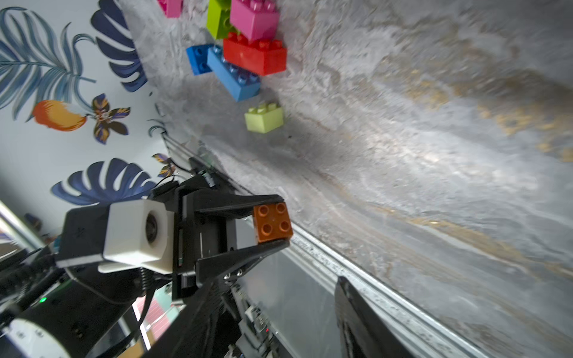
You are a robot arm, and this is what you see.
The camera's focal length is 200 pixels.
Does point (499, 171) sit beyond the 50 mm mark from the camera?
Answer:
Yes
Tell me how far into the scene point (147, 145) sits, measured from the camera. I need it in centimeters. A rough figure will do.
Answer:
63 cm
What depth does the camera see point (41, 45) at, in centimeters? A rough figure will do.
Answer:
43 cm
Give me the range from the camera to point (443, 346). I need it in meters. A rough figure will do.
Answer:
0.21 m
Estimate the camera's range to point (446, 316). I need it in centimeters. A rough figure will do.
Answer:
19 cm
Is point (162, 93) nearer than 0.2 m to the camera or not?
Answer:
No
